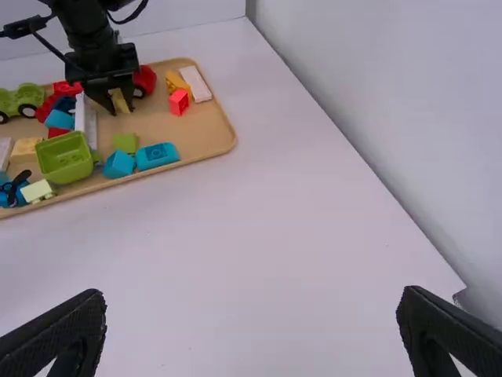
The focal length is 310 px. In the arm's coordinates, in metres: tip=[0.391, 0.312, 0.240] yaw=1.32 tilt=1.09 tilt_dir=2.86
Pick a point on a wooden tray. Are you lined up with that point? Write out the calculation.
Wooden tray: at (202, 133)
Where the gripper would land, going straight down: below the image
Error right in the image ≈ -0.069 m
Error up in the image ≈ 0.356 m
Image right, in the arm's axes = (cos(yaw), sin(yaw)) = (cos(1.32), sin(1.32)) = (0.248, 0.969)
Image up, in the arm's axes = (-sin(yaw), cos(yaw)) = (-0.969, 0.248)
Move = error right × image right + error up × image up = -0.069 × (0.248, 0.969) + 0.356 × (-0.969, 0.248) = (-0.362, 0.021) m
New position = tip + move = (0.391, 0.312) + (-0.362, 0.021) = (0.029, 0.333) m
Length of the move = √((-0.362)² + 0.021²) = 0.363 m
Lined up (within 0.02 m)? 0.363 ≥ 0.02, so no
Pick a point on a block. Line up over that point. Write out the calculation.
Block: at (158, 155)
Where the gripper would land, going straight down: below the image
Error right in the image ≈ -0.127 m
Error up in the image ≈ 0.286 m
Image right, in the arm's axes = (cos(yaw), sin(yaw)) = (cos(1.32), sin(1.32)) = (0.248, 0.969)
Image up, in the arm's axes = (-sin(yaw), cos(yaw)) = (-0.969, 0.248)
Move = error right × image right + error up × image up = -0.127 × (0.248, 0.969) + 0.286 × (-0.969, 0.248) = (-0.309, -0.052) m
New position = tip + move = (0.391, 0.312) + (-0.309, -0.052) = (0.082, 0.260) m
Length of the move = √((-0.309)² + (-0.052)²) = 0.313 m
Lined up to begin with (within 0.02 m)? 0.313 ≥ 0.02, so no
